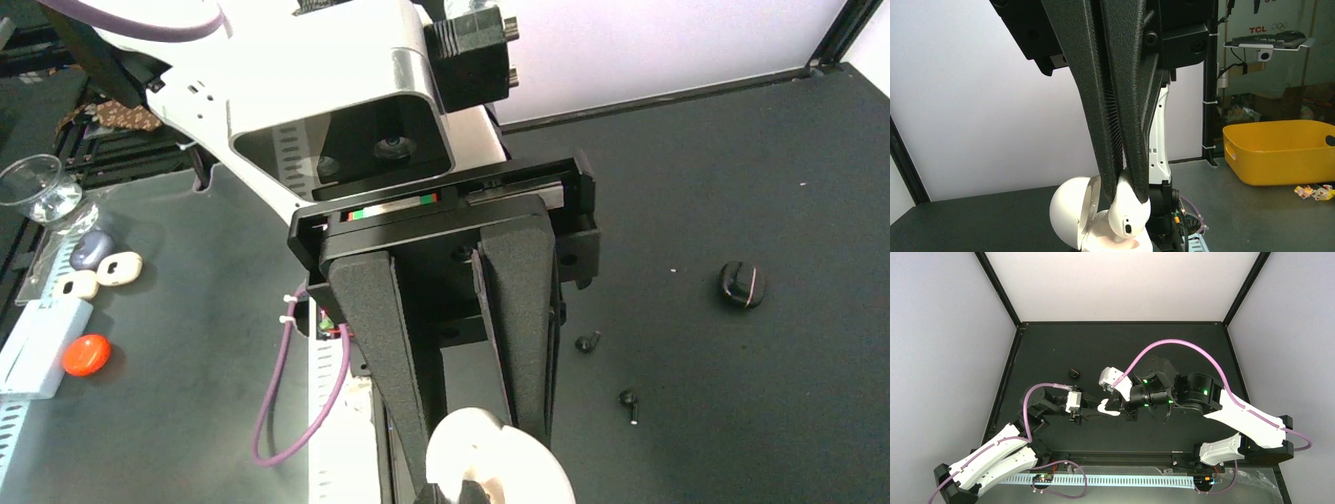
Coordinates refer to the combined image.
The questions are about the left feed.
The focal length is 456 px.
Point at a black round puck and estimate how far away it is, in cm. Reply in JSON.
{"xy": [740, 283], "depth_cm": 49.7}
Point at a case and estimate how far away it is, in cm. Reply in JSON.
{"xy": [504, 462], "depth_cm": 11.0}
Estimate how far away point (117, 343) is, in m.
0.557
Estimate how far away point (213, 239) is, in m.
0.632
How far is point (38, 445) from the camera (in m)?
0.498
